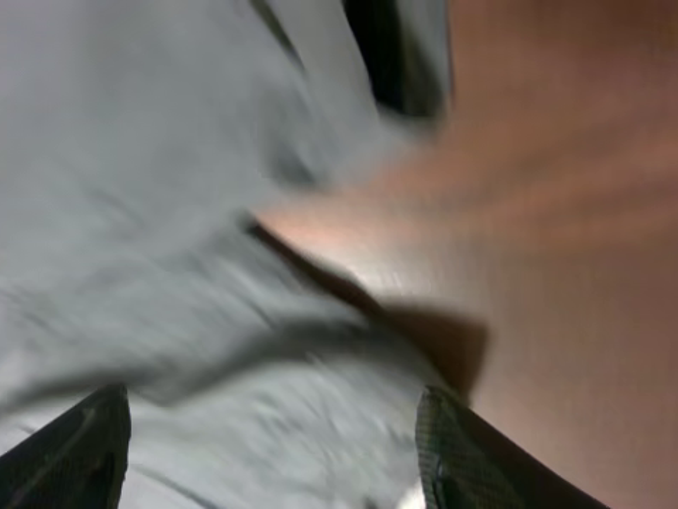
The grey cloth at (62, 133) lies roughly 210 mm from the fingertips.
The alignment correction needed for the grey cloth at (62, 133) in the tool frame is 114 mm to the left and 28 mm up.
